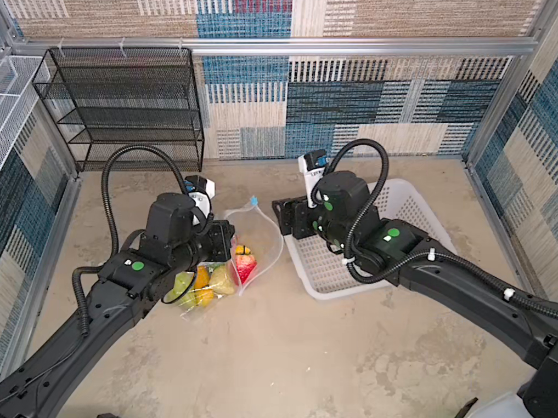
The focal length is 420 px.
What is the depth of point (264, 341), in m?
0.901
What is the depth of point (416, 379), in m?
0.843
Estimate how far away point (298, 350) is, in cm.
87.9
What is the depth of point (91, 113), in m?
1.117
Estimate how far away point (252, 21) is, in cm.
93.8
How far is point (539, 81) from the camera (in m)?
0.966
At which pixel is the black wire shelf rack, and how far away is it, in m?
(94, 97), 1.084 m
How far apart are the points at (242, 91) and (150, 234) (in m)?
0.617
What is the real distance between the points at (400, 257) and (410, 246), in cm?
2.5
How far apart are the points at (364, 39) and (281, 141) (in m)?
0.360
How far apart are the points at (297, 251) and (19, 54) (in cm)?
77.1
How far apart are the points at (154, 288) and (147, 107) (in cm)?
69.3
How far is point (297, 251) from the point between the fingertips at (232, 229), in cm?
19.9
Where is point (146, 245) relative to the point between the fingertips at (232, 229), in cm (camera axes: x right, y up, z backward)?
-11.0, -1.0, 19.9
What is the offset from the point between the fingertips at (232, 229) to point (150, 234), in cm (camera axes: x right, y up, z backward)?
-10.3, 0.6, 20.4
